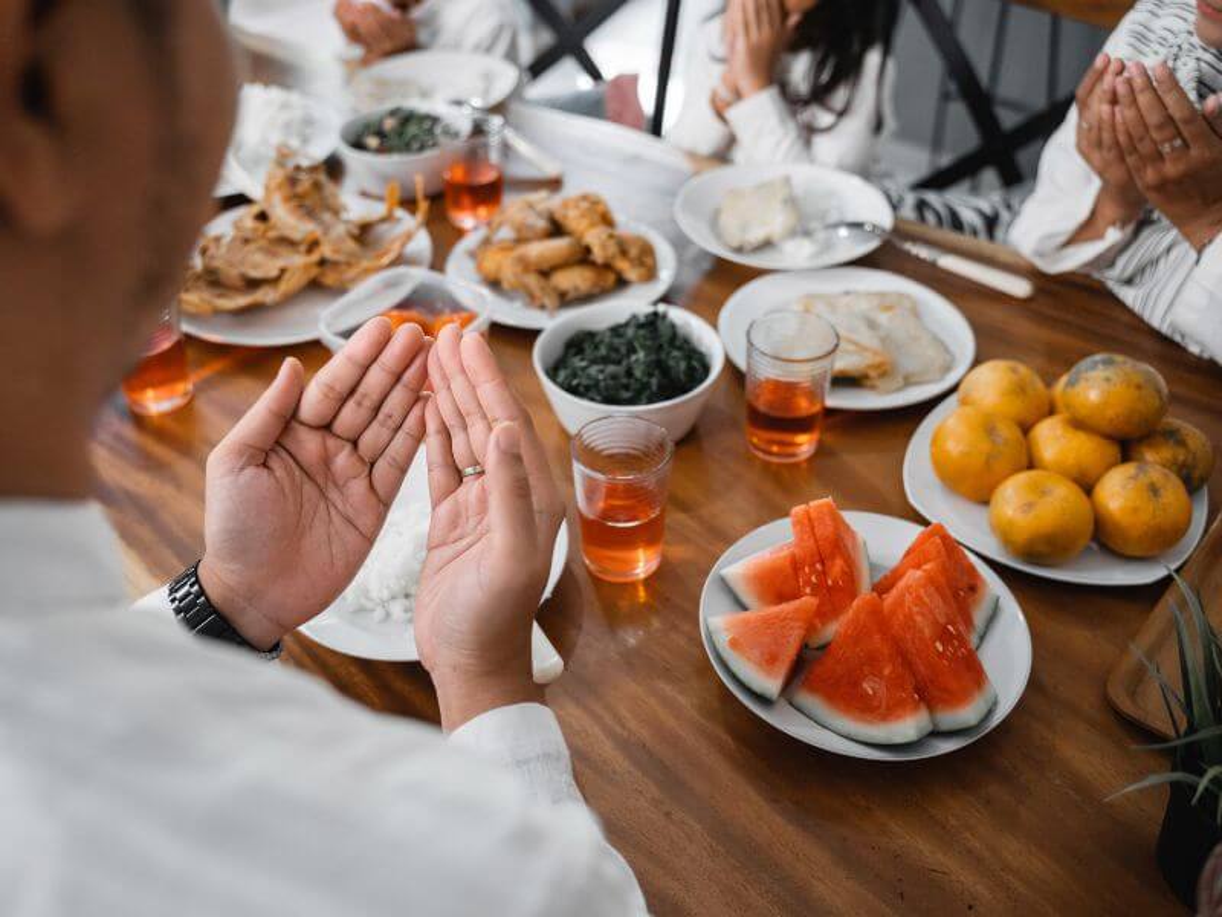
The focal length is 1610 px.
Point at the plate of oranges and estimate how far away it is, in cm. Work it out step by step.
Position in the image: (1063, 469)
Opposite edges: (908, 448), (1207, 494)
Size in the image = √((1207 - 908)² + (494 - 448)²) = 303 px
Real size ≈ 22.3 cm
Distance = focal length · real size / size in the image = 1610 · 22.3 / 303 = 118.5 cm
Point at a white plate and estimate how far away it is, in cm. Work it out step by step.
Position in the image: (883, 555)
Opposite edges: (700, 601), (1027, 677)
Size in the image = √((1027 - 700)² + (677 - 601)²) = 336 px
Real size ≈ 22.7 cm
Distance = focal length · real size / size in the image = 1610 · 22.7 / 336 = 108.8 cm
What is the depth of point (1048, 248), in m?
1.48
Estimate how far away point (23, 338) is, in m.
0.74
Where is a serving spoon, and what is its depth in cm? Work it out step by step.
Position in the image: (938, 259)
Opposite edges: (824, 226), (1034, 291)
Size in the image = √((1034 - 824)² + (291 - 226)²) = 220 px
Real size ≈ 20.1 cm
Distance = focal length · real size / size in the image = 1610 · 20.1 / 220 = 147.1 cm
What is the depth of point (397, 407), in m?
1.16
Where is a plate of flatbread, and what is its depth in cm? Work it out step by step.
Position in the image: (868, 329)
Opposite edges: (730, 298), (972, 359)
Size in the image = √((972 - 730)² + (359 - 298)²) = 250 px
Real size ≈ 21.3 cm
Distance = focal length · real size / size in the image = 1610 · 21.3 / 250 = 137.2 cm
